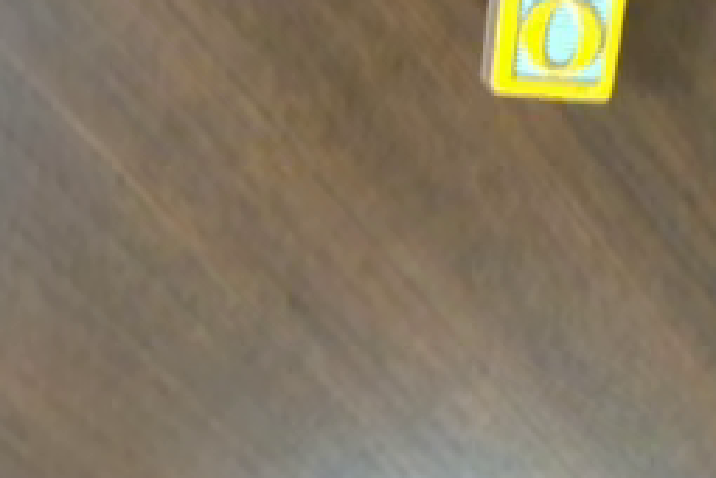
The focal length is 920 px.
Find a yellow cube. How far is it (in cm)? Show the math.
Location: (557, 15)
Edge pixels: (486, 27), (617, 40)
Size in the image = sqrt((617 - 486)^2 + (40 - 27)^2) = 132 px
True size: about 3.2 cm
Distance = focal length * true size / size in the image = 920 * 3.2 / 132 = 22.3 cm
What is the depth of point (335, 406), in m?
0.286
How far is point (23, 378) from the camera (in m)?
0.275
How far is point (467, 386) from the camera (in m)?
0.287
